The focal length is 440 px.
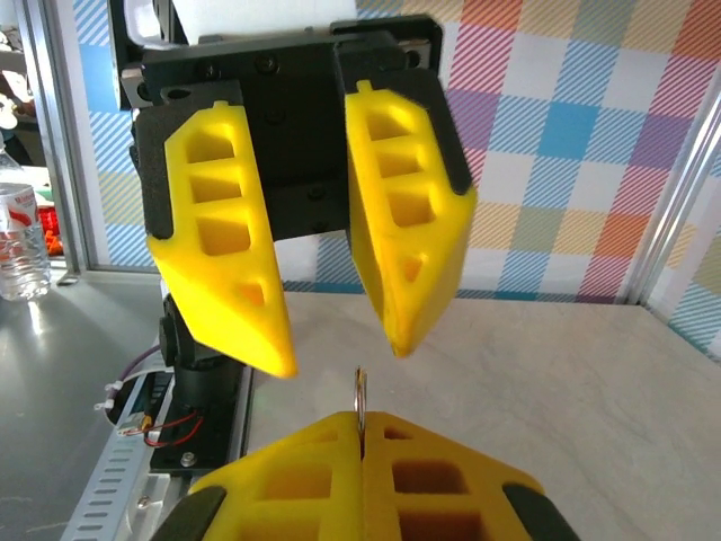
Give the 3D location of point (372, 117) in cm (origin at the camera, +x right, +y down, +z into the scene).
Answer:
(0.4, -3.9, 11.1)

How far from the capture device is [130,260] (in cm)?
74.1

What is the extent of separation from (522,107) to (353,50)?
664 mm

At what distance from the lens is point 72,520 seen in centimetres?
36.1

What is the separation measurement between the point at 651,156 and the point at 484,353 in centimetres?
47.6

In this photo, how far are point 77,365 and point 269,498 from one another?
1.839 feet

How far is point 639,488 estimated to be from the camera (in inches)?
17.96

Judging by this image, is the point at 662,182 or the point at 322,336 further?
the point at 662,182

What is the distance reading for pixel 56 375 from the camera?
1.646 ft

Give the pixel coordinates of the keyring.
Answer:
[361,390]

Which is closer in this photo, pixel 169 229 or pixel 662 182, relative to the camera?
pixel 169 229

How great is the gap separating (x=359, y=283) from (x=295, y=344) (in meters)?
0.232

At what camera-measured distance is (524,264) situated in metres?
0.837

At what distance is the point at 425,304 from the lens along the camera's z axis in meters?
0.091

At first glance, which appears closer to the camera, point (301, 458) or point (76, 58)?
point (301, 458)

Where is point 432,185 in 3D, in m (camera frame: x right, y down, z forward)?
(0.018, -0.020, 0.102)

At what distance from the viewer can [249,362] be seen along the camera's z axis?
0.095m

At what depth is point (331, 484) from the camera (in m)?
0.067
